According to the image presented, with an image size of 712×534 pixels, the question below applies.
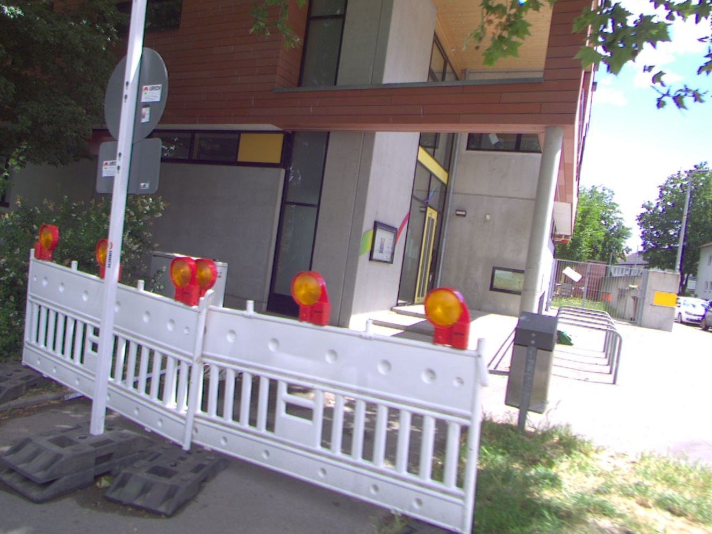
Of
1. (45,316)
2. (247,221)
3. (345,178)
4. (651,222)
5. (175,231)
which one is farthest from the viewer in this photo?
(651,222)

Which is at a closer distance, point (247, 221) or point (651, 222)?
point (247, 221)

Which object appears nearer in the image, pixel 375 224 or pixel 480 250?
pixel 375 224

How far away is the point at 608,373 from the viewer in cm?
908

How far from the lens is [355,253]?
10093 millimetres

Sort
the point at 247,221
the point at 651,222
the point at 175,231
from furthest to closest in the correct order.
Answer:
the point at 651,222 → the point at 175,231 → the point at 247,221

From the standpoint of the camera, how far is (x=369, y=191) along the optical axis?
33.2 ft

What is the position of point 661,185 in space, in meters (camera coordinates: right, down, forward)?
(38.15, -9.93, 69.77)

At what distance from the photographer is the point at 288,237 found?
1085 centimetres

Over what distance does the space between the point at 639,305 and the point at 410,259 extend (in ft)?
32.3

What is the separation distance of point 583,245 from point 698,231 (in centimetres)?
4080

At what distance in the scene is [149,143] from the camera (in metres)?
3.18

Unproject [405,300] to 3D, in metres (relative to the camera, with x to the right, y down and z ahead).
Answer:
(1.38, 0.90, 15.34)

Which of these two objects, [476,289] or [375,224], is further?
[476,289]

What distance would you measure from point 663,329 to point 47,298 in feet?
69.7

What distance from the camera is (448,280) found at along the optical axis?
16043 millimetres

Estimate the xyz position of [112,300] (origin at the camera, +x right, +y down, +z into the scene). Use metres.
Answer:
(-1.53, 0.20, 3.22)

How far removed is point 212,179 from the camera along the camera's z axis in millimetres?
11411

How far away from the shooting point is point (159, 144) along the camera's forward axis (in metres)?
3.12

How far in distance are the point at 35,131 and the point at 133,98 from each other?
6.92 metres

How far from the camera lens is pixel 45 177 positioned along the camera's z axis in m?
14.1

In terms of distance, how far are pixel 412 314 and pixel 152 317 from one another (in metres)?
8.96

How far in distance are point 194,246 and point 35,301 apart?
7.35 m
